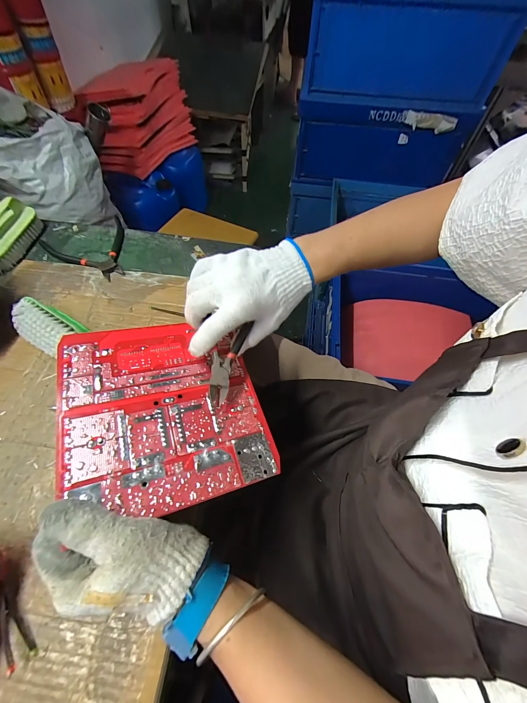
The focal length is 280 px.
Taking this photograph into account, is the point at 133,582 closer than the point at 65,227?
Yes

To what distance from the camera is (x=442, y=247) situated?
29.1 centimetres

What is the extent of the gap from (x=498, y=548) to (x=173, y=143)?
1.730m

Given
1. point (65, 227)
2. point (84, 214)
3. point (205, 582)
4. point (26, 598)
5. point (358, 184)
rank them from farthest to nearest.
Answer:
point (358, 184)
point (84, 214)
point (65, 227)
point (26, 598)
point (205, 582)

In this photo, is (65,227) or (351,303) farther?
(351,303)

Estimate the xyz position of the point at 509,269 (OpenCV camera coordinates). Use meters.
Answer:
(0.203, -0.068, 0.231)

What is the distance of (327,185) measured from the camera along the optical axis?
1027 mm

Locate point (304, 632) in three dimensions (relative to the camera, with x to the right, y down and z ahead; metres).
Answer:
(0.032, 0.221, 0.220)

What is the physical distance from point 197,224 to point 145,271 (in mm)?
673

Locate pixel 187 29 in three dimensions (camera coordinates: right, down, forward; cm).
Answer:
(-43.0, -182.7, 158.8)

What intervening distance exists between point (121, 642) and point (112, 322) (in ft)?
1.096

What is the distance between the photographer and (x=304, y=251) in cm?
29.1

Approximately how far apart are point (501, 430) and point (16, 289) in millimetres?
583

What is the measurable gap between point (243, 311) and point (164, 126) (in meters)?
1.466

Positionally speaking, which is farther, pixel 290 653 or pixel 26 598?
pixel 26 598

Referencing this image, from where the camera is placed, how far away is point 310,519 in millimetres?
403

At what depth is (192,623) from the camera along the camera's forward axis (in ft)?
0.661

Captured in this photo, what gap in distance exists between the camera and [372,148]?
0.905 m

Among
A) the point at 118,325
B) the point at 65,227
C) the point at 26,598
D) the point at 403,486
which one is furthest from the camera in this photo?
the point at 65,227

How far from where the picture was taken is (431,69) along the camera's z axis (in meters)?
0.731

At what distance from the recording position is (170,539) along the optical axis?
212 millimetres

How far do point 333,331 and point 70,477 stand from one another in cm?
53.8

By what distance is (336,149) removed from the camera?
3.049 ft
